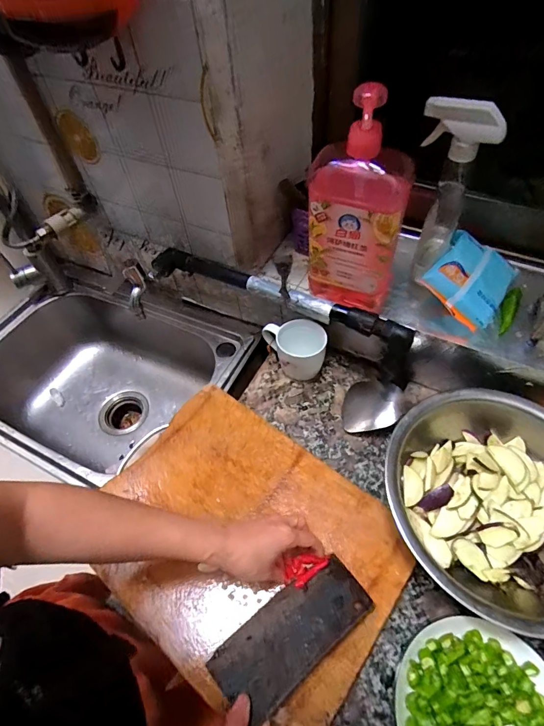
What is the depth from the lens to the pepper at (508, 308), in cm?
55.0
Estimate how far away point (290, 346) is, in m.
0.61
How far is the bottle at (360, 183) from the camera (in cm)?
48.7
